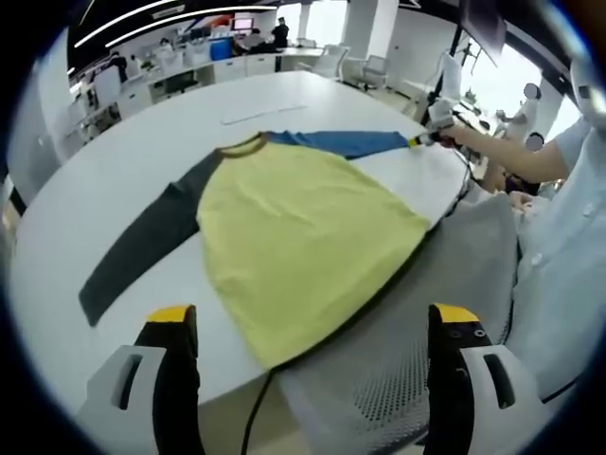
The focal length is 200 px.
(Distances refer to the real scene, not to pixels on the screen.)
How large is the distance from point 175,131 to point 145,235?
0.408m

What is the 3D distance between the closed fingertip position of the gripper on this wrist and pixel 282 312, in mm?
135

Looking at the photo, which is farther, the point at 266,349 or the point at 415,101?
the point at 415,101

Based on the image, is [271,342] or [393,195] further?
[393,195]

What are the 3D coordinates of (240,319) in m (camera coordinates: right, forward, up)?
(-0.089, 0.224, -0.124)

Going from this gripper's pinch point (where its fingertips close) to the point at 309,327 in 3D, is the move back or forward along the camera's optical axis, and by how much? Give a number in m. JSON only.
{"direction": "forward", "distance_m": 0.105}

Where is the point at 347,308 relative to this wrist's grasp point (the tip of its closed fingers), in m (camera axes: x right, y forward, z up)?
(0.052, 0.125, -0.065)

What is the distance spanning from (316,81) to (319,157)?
2.546 ft

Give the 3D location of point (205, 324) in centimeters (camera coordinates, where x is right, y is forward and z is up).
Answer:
(-13.7, 21.1, -13.3)

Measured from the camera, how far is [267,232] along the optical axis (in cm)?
30.9

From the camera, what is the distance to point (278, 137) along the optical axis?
1.561ft

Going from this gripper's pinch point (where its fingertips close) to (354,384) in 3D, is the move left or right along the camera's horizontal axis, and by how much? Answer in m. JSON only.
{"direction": "right", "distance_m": 0.057}

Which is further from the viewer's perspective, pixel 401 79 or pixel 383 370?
pixel 401 79

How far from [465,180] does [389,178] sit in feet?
1.086

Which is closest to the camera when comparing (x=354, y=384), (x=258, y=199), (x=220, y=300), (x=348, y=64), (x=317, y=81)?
(x=354, y=384)

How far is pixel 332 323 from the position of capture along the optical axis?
0.235 m

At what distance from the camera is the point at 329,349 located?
216 millimetres

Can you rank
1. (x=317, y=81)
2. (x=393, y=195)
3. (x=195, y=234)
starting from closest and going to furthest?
(x=195, y=234)
(x=393, y=195)
(x=317, y=81)

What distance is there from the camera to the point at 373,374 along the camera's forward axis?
7.65 inches

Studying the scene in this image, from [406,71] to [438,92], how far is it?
4.159 m

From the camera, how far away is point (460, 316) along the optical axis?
0.078 metres

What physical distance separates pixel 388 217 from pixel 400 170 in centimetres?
17.9

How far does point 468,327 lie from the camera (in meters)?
0.067

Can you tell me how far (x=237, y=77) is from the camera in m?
1.814

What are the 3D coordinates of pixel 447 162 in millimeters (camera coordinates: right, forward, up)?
(467, 549, 206)

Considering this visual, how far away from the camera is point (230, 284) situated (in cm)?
25.0

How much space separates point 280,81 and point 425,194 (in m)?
0.917
